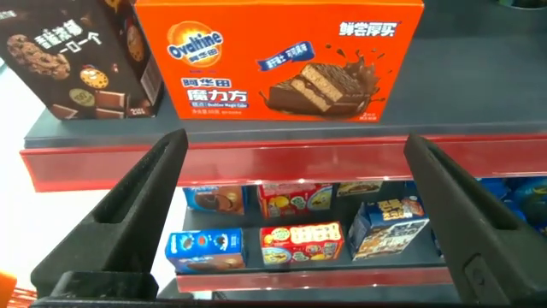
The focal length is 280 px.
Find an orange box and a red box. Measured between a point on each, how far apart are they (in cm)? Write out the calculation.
Orange box: at (285, 60), depth ≈ 18.8 cm
Red box: at (301, 243), depth ≈ 48.0 cm
Offset across the image ≈ 21.8 cm
Depth offset = 48.0 - 18.8 = 29.2 cm
Distance = √(offset across the image² + depth offset²) = √(21.8² + 29.2²) = 36.4 cm
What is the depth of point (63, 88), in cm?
21.1
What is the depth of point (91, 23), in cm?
17.3
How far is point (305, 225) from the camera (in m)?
0.499
